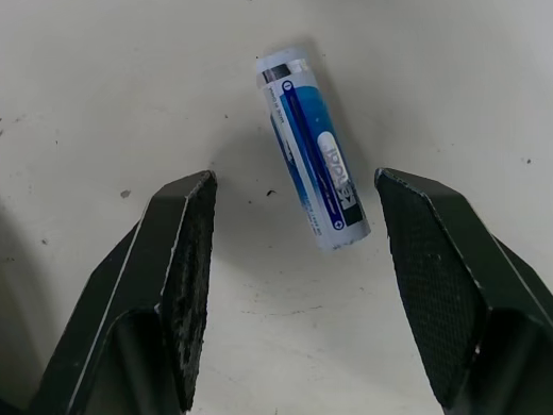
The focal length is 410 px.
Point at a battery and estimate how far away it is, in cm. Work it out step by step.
Position in the image: (300, 117)
Opposite edges: (276, 52), (345, 244)
Apparent size = √((345 - 276)² + (244 - 52)²) = 204 px
Actual size ≈ 4.9 cm
Depth = focal length × actual size / apparent size = 410 × 4.9 / 204 = 9.8 cm
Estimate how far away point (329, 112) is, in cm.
10.6
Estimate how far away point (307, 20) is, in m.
0.105
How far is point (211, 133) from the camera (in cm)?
10.2
